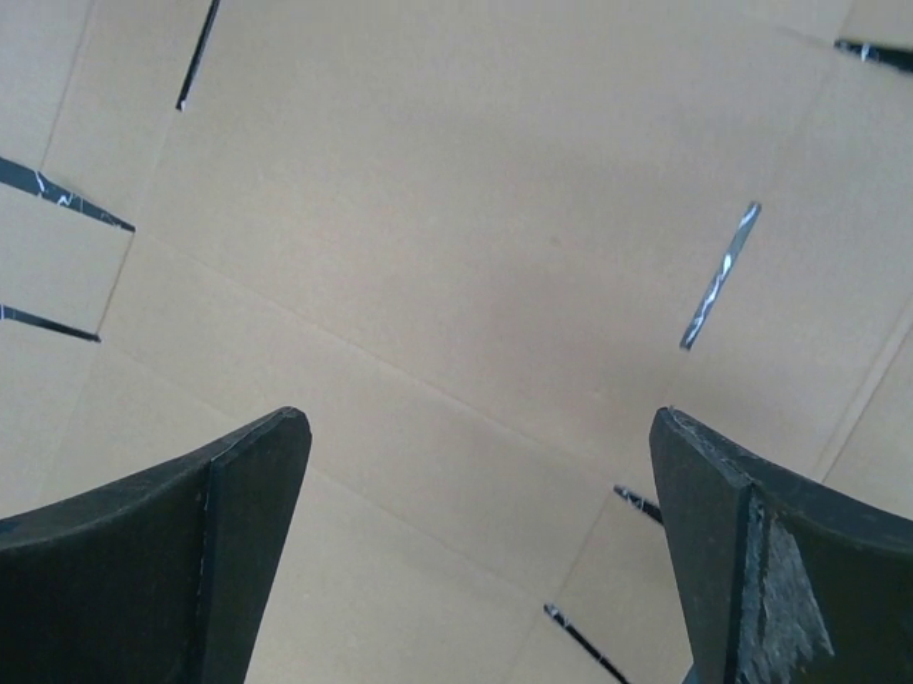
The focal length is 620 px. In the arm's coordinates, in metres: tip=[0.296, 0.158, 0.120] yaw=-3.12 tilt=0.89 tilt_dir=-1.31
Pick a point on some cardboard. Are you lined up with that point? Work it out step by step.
Cardboard: at (458, 181)
Spot straight below the gripper: (557, 388)
Gap right in the picture ≈ -0.040 m
Gap up in the picture ≈ 0.086 m
Picture right, in the arm's axes = (cos(yaw), sin(yaw)) = (cos(-3.12), sin(-3.12)) = (-1.000, -0.022)
Picture up, in the arm's axes = (-sin(yaw), cos(yaw)) = (0.022, -1.000)
Move = gap right × picture right + gap up × picture up = -0.040 × (-1.000, -0.022) + 0.086 × (0.022, -1.000) = (0.042, -0.085) m
Target = tip + move = (0.296, 0.158) + (0.042, -0.085) = (0.338, 0.073) m
Distance to move = √(0.042² + (-0.085)²) = 0.095 m
Lined up (within 0.02 m)? 0.095 ≥ 0.02, so no
